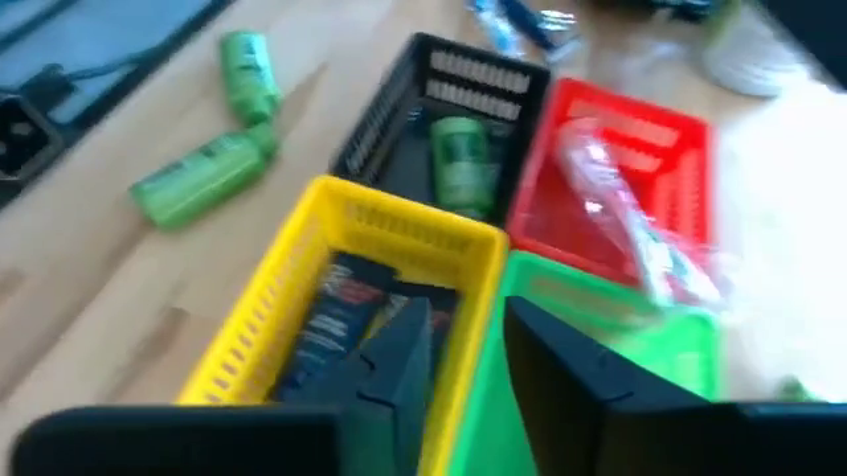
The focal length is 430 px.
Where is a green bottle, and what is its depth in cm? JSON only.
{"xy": [462, 159], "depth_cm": 30.1}
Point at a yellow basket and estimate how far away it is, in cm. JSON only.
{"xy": [266, 332], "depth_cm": 22.4}
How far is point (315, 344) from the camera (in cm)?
22.6
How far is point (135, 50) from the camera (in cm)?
36.4
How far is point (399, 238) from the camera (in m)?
0.26
